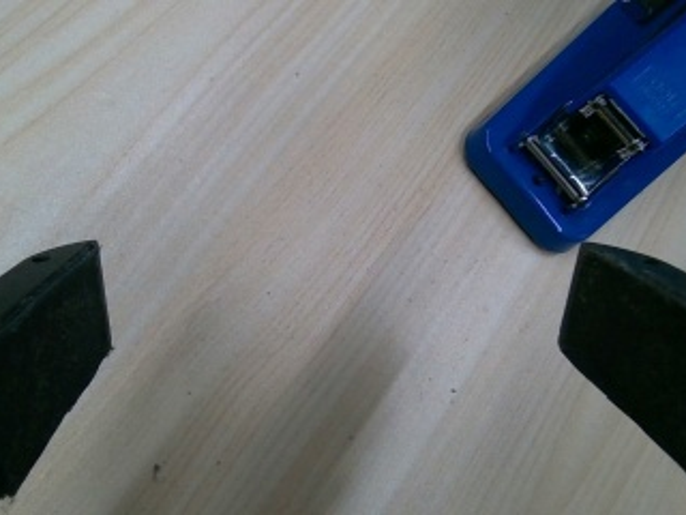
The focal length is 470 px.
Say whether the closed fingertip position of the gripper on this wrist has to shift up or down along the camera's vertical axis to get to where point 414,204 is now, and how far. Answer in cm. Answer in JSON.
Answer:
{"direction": "up", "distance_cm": 2.4}

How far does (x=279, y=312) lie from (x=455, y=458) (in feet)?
0.214

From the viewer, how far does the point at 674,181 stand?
17.8cm

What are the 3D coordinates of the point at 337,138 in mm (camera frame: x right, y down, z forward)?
(-2, -38, 148)

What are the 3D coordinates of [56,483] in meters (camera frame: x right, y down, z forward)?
(-0.071, 0.056, 0.109)

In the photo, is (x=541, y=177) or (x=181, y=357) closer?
(x=181, y=357)

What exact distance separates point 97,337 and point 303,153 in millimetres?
84

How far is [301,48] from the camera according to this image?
0.152 meters

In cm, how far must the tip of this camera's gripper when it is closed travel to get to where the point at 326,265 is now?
2.5

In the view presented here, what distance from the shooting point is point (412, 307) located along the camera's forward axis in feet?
0.466

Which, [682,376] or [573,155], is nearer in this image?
[682,376]

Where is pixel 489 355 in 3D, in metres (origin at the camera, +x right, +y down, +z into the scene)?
(0.044, 0.030, 0.145)

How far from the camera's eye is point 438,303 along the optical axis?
145mm

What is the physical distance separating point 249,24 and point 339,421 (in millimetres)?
127

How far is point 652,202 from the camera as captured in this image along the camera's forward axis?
17.3 cm

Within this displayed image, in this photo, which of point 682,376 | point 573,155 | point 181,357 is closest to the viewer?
point 682,376

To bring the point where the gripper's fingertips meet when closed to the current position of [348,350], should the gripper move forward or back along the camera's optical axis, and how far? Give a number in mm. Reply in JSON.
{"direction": "forward", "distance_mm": 21}

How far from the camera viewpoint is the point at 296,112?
14.7cm

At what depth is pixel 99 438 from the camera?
113 mm

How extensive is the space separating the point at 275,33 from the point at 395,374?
0.376 ft

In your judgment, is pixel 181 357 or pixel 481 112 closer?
pixel 181 357

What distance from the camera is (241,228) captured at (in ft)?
0.441

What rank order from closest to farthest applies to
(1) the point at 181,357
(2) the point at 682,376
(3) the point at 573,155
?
(2) the point at 682,376
(1) the point at 181,357
(3) the point at 573,155

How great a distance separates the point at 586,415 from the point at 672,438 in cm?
7.9

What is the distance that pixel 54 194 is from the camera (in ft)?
0.403

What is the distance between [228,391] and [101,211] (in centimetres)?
6.2

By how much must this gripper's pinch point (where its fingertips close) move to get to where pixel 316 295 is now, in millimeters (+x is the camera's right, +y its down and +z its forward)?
(-8, 3, 22)
